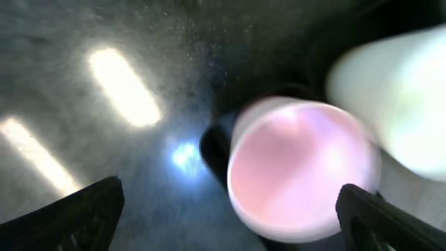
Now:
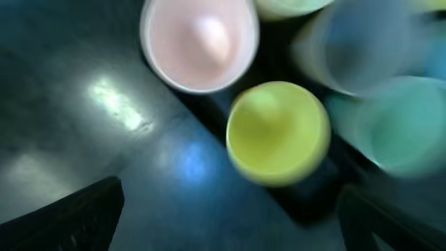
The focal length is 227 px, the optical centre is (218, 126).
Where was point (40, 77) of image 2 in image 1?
[67, 123]
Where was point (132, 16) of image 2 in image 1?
[192, 74]
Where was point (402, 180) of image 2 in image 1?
out of view
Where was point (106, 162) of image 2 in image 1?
[126, 223]
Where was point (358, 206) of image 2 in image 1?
on the gripper
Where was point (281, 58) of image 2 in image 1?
hidden
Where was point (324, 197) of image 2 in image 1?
out of view
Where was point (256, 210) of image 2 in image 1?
out of view
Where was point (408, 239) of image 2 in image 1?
on the gripper
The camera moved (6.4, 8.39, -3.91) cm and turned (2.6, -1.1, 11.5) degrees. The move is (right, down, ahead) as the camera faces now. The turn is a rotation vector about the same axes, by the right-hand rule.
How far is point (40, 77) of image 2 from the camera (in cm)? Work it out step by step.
Same point in image 1: (67, 123)
Lens distortion: small
Corrected for the turn = (67, 123) rotated by (-2.6, 1.1, -11.5) degrees = (76, 163)
Disparity in y = 163 - 77 = 86 px
Pixels from centre = 163 - 126 = 37 px
Depth = (focal length * move down - pixels from centre * move ahead) / disparity = (227 * 8.39 - 37 * (-3.91)) / 86 = (1904.53 - (-144.67)) / 86 = 2049.2 / 86 = 23.8 cm
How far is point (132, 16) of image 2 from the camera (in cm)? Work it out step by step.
Same point in image 1: (192, 74)
Lens distortion: small
Corrected for the turn = (192, 74) rotated by (-2.6, 1.1, -11.5) degrees = (188, 90)
Disparity in y = 90 - 16 = 74 px
Pixels from centre = 90 - 126 = -36 px
Depth = (focal length * move down - pixels from centre * move ahead) / disparity = (227 * 8.39 - (-36) * (-3.91)) / 74 = (1904.53 - 140.76) / 74 = 1763.77 / 74 = 23.8 cm
